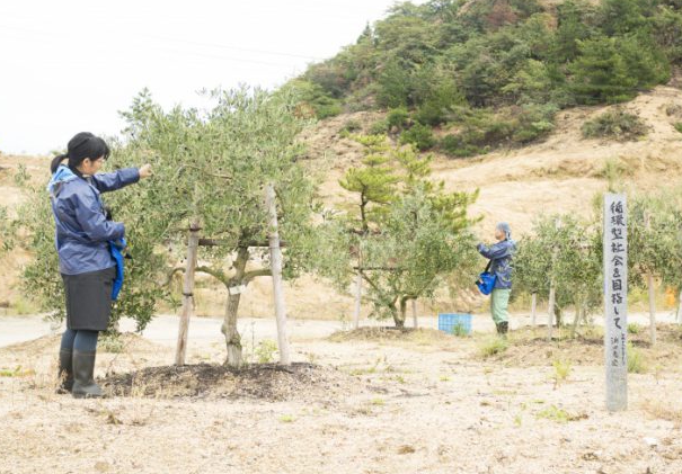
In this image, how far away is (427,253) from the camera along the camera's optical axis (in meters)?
14.5

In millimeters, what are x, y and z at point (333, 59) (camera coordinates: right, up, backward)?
(-685, 15455, -66585)

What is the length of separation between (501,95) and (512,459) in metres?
47.4

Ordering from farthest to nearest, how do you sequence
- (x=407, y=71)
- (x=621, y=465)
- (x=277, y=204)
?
1. (x=407, y=71)
2. (x=277, y=204)
3. (x=621, y=465)

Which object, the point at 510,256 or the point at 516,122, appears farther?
the point at 516,122

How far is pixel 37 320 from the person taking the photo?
64.8ft

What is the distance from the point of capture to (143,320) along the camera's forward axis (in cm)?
739

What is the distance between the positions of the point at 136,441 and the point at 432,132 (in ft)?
143

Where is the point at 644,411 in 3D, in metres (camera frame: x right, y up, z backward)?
(2.32, -1.34, -5.90)

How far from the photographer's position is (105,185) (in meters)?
6.18

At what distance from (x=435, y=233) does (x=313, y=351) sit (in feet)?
12.9

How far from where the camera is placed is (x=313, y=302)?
76.5ft

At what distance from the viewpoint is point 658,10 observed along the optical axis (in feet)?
169

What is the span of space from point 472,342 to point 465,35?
48.9 meters

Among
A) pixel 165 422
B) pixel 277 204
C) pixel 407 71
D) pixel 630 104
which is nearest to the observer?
pixel 165 422

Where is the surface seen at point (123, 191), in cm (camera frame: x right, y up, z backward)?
(-204, 42, -721)

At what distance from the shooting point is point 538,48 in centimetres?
5112

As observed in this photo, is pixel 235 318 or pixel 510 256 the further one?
pixel 510 256

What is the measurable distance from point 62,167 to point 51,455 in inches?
96.5

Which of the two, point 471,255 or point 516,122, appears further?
point 516,122

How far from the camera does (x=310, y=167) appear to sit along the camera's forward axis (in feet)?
25.0

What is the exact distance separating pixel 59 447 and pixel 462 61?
50.9m

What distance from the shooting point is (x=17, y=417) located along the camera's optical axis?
5304mm
